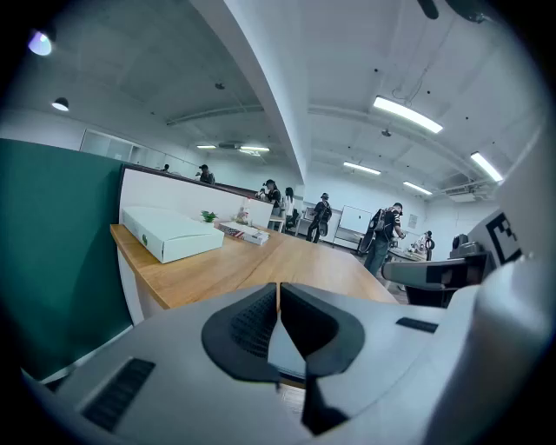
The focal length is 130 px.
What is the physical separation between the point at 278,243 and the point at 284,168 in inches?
203.65

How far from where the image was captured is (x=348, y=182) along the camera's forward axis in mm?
4697

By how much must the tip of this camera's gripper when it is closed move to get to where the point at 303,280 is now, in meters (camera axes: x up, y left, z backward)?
(-0.135, -0.075, -0.275)

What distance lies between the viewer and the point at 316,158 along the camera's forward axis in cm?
472.4

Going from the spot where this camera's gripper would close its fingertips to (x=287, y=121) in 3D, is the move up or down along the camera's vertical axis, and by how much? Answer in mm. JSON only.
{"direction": "up", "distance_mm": 1521}

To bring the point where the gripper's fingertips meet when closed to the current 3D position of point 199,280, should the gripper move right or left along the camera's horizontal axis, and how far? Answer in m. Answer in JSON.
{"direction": "left", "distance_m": 0.176}

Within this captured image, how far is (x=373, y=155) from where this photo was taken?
134.39 inches

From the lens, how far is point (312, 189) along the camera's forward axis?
5.098 meters

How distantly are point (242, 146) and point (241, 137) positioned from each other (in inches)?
18.64

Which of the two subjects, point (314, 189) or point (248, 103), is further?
point (314, 189)

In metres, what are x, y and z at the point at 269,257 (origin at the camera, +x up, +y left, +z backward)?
(-0.146, 0.029, -0.496)

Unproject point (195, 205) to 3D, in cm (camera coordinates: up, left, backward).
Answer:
(8.1, 45.4, -65.4)

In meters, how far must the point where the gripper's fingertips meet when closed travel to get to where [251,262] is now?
0.334

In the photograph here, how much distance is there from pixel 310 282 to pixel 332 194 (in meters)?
5.113

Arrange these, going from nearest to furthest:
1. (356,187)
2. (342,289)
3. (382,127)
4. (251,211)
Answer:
(342,289)
(251,211)
(382,127)
(356,187)

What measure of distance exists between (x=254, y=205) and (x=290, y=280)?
105.1 centimetres

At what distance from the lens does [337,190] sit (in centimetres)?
483.5

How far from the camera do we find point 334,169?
189.74 inches

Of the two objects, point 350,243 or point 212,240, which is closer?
point 212,240

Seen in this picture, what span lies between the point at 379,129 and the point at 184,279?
4.151 meters

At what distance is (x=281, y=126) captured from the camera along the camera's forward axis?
1692 mm

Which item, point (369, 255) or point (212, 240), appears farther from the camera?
point (369, 255)

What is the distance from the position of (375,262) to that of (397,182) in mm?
4148

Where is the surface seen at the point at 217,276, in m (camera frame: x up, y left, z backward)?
(-0.134, 0.141, -0.281)

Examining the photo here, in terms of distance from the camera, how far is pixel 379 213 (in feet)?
6.891

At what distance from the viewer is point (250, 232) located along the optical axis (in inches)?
26.00

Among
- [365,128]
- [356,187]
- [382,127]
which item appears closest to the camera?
[382,127]
